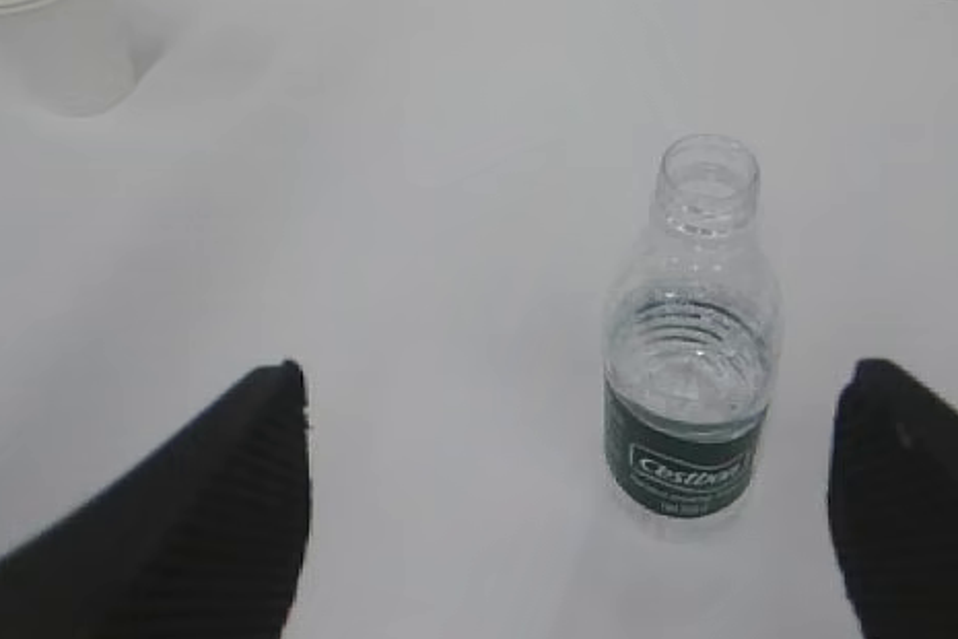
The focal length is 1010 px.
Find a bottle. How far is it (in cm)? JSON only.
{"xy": [693, 339], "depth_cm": 31.7}
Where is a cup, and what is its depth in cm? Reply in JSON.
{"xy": [52, 19], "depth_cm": 52.2}
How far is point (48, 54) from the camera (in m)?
0.54
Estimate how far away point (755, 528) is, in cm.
39.1
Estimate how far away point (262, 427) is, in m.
0.10
